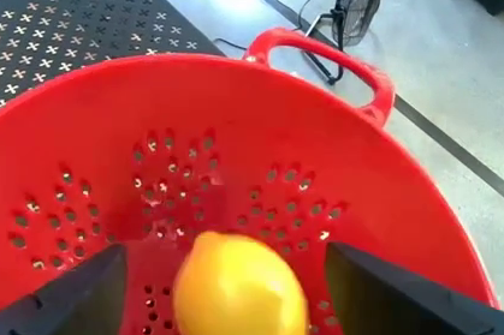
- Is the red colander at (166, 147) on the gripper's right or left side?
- Left.
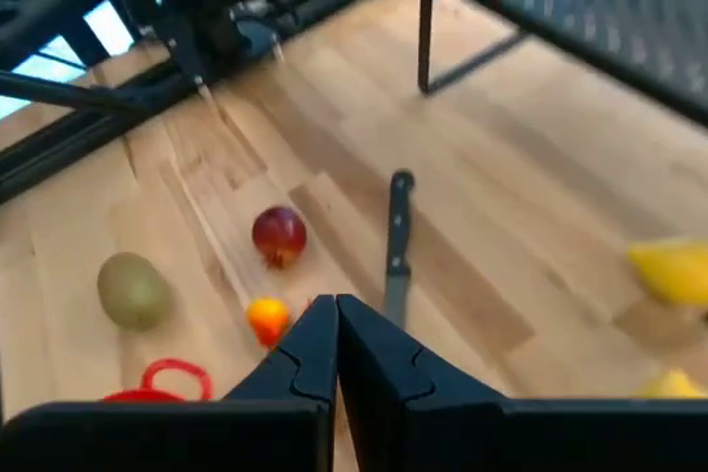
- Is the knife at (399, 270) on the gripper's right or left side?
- Right.
